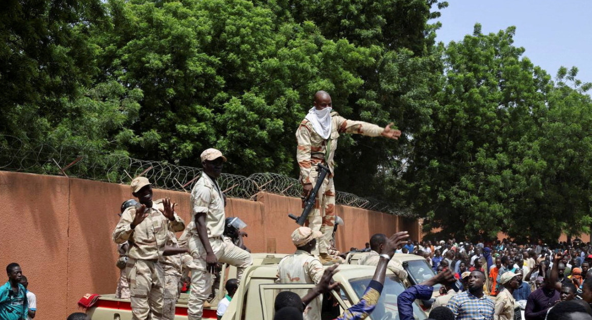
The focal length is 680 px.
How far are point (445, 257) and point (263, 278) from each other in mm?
14642

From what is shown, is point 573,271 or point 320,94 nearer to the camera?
point 320,94

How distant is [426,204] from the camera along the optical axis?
3362 cm

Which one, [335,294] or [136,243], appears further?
[136,243]

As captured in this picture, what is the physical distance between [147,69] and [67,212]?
28.9 ft

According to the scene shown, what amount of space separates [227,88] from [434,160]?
14.8 m

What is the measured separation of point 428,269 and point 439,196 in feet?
78.3

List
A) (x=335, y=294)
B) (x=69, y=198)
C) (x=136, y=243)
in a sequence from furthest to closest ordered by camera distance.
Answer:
(x=69, y=198) > (x=136, y=243) > (x=335, y=294)

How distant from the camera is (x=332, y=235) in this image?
8.43 m

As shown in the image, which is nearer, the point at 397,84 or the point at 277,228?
the point at 277,228

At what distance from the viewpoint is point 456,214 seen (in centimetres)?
3344

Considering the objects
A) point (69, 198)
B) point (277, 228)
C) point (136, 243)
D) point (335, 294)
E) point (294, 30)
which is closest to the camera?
point (335, 294)

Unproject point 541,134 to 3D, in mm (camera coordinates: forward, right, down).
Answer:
(33094, 11889, -1235)

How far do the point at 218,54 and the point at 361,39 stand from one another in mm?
7736

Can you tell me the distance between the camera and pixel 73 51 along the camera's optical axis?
12.1 meters

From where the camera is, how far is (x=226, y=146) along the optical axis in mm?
19094

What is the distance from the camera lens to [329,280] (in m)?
4.68

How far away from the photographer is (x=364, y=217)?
2494 centimetres

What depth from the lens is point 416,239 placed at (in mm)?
35312

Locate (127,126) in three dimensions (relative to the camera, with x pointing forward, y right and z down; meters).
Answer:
(18.83, -4.63, -0.93)

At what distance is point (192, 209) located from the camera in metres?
6.43

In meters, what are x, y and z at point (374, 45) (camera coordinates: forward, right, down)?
(25.80, 2.97, -4.33)

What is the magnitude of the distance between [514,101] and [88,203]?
2659 centimetres
